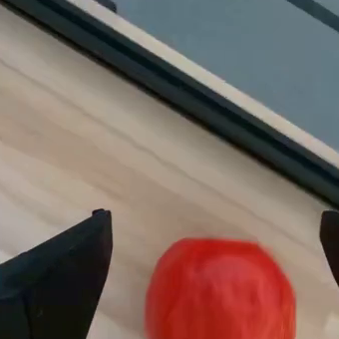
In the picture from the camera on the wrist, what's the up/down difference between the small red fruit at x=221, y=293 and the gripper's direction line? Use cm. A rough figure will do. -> 5 centimetres down
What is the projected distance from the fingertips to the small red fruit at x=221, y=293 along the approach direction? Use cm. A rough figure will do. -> 2 centimetres
